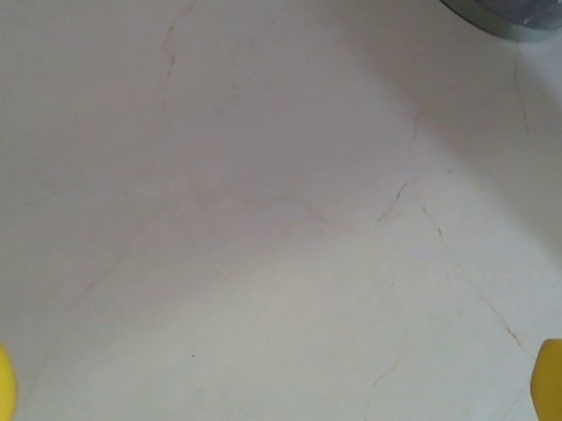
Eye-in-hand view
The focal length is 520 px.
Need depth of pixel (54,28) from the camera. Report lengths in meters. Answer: 0.256 m
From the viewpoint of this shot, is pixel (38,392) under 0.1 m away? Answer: no
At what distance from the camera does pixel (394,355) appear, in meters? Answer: 0.283 m
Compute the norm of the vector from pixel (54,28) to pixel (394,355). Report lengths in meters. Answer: 0.247 m
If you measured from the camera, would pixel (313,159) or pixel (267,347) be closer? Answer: pixel (267,347)
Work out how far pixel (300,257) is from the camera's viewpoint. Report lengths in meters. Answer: 0.277 m
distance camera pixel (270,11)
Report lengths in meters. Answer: 0.318 m
